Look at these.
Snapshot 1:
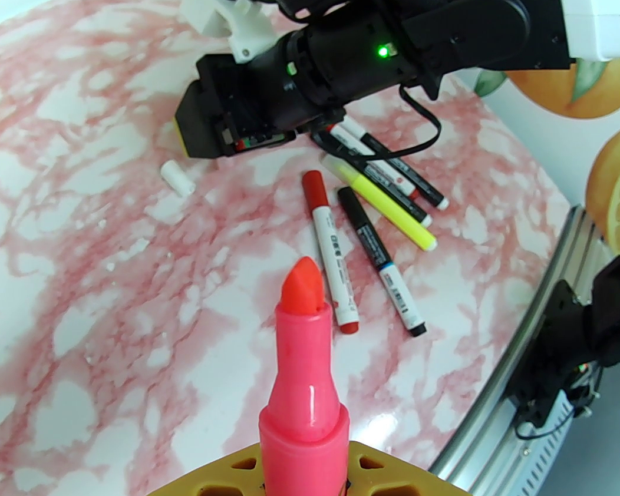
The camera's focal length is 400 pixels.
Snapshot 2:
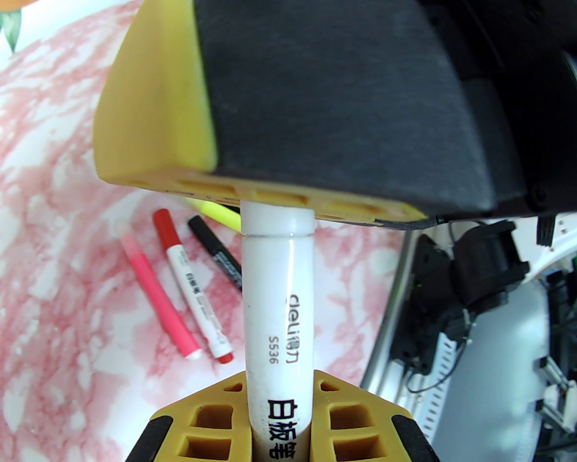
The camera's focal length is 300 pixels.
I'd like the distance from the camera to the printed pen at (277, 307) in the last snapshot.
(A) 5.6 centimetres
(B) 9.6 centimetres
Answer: (A)
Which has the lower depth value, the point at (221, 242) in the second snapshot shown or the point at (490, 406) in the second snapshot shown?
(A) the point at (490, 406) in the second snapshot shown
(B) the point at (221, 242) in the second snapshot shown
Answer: (B)
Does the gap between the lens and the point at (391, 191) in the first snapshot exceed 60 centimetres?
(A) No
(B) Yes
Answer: (A)
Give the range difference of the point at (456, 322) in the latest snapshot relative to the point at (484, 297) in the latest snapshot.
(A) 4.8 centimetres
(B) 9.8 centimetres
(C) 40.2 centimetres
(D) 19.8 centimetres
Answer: (B)
